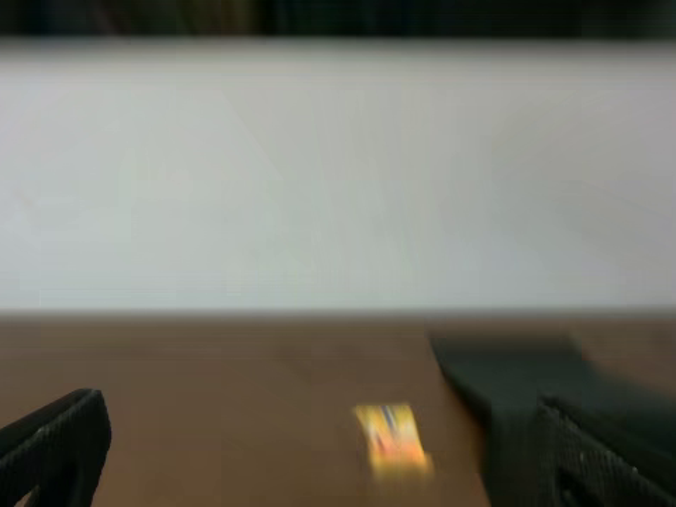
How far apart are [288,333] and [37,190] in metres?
0.423

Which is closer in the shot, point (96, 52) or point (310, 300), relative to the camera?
point (96, 52)

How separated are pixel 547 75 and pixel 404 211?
257 millimetres

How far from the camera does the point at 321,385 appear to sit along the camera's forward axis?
1.817ft

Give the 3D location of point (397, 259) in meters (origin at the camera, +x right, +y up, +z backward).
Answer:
(0.089, -0.010, -0.701)

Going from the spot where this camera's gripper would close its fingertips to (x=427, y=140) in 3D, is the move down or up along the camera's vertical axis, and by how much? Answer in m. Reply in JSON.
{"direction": "up", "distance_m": 0.190}

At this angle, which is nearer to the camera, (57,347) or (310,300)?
(57,347)

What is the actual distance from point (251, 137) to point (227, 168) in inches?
2.21

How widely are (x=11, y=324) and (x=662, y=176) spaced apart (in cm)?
96.5

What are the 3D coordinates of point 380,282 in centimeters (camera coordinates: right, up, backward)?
(6.5, -4.5, -71.3)

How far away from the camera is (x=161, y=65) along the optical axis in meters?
0.594

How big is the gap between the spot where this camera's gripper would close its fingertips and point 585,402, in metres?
0.477

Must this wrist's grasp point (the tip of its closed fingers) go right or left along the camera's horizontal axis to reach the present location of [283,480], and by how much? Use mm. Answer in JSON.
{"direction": "left", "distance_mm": 45}

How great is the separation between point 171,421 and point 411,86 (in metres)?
0.508

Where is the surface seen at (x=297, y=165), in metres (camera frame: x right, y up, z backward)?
(-0.058, 0.124, -0.646)

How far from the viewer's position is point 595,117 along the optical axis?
63.6 cm

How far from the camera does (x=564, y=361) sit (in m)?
0.612

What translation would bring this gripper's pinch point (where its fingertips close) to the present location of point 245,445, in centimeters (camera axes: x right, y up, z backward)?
(-8.9, -16.2, -36.5)

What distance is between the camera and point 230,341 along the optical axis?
629 millimetres

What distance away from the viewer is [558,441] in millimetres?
85

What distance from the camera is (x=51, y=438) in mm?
74

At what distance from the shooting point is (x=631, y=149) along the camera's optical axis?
65.2cm

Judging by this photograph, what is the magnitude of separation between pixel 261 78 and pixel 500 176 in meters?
0.360

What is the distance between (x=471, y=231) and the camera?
2.257ft

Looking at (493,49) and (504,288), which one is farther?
(504,288)
